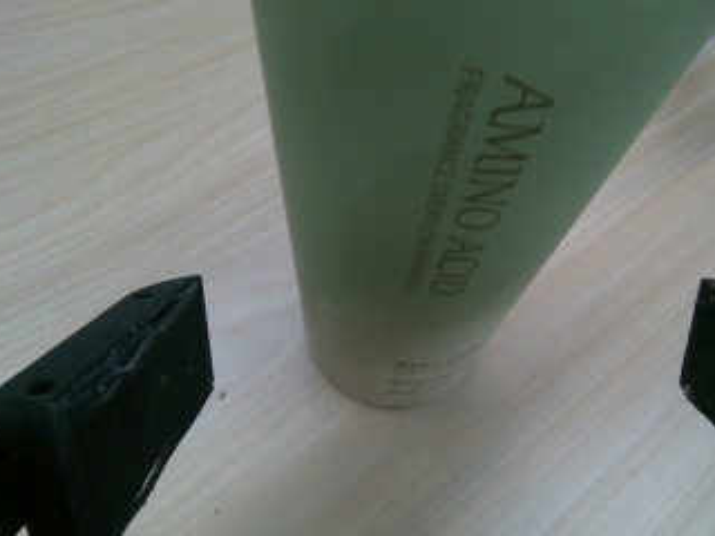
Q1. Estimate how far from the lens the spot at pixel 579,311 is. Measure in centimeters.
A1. ~22.8 cm

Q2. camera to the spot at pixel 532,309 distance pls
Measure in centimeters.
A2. ~22.8 cm

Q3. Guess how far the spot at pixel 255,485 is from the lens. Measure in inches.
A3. ~7.5 in

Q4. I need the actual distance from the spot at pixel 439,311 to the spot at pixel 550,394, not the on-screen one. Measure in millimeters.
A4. ~111 mm

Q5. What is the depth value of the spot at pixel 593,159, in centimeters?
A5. ~8.7 cm

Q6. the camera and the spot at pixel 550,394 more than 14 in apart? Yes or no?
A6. no

